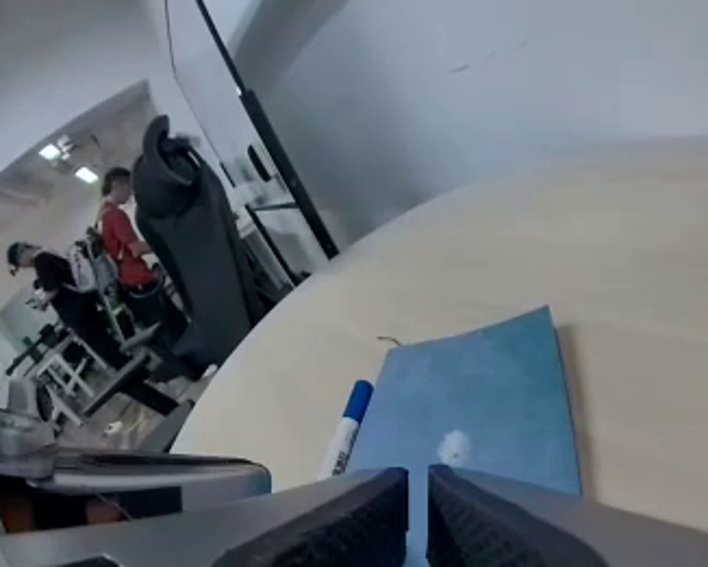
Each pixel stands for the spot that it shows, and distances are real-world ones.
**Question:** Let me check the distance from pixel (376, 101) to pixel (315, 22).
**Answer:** Approx. 39.3 centimeters.

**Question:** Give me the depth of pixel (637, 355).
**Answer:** Approx. 16.5 centimeters.

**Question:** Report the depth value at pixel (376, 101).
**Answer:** Approx. 107.0 centimeters.

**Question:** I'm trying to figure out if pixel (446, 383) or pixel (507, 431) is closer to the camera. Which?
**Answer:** Pixel (507, 431).

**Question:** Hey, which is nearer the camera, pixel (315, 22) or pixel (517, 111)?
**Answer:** Pixel (517, 111).

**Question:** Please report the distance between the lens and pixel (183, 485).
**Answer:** Approx. 11.5 centimeters.

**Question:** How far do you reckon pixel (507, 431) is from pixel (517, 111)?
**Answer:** Approx. 79.7 centimeters.

